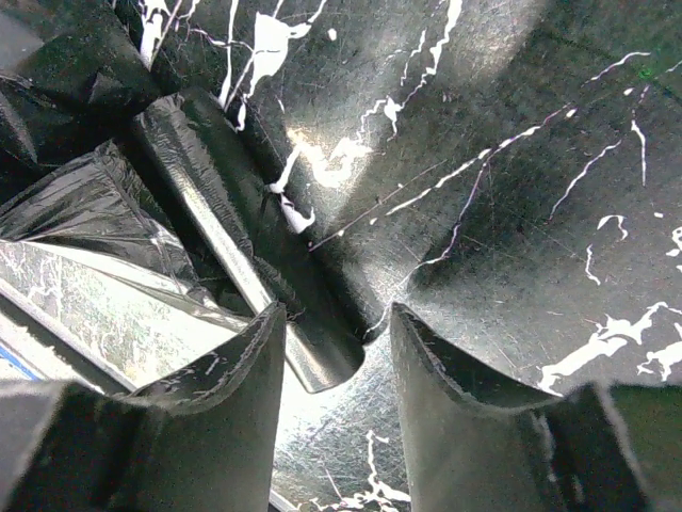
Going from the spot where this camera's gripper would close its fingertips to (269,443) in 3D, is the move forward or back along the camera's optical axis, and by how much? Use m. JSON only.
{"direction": "back", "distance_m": 0.038}

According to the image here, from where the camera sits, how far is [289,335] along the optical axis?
164mm

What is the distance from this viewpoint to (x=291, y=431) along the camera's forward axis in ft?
0.782

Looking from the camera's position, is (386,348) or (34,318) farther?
(34,318)

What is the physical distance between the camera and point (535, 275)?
13.4cm

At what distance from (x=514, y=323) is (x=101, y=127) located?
0.523 feet

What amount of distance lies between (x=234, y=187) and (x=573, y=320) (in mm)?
123

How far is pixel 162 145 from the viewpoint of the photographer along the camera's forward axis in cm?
13.8

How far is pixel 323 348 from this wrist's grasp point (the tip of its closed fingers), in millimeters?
24

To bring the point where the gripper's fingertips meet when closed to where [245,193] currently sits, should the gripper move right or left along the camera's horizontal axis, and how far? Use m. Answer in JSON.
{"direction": "left", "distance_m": 0.034}

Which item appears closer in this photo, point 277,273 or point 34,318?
point 277,273

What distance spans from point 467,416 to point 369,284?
0.102 metres

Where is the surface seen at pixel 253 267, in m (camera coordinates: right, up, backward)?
(-0.033, -0.002, -0.151)

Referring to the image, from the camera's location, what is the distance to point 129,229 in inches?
5.65

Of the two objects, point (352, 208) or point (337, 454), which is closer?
point (352, 208)

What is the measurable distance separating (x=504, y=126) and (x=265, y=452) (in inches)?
4.28

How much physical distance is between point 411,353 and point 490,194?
0.057 meters

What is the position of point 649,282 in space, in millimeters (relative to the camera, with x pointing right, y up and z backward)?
(89, -6, -121)

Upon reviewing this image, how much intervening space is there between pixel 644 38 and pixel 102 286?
271mm

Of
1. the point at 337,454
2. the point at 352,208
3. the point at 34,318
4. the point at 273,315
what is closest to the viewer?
the point at 273,315

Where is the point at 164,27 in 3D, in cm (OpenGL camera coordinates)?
(-6.4, 8.3, -14.7)

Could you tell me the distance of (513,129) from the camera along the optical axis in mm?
117

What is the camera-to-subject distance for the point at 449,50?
4.49 inches

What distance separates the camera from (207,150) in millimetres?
141

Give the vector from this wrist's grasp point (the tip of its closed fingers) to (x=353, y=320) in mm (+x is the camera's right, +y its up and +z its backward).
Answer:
(5, -6, -28)

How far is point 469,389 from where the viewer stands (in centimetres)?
7.4

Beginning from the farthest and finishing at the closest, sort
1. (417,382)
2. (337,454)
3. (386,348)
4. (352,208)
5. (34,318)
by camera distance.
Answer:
(34,318) → (337,454) → (386,348) → (352,208) → (417,382)
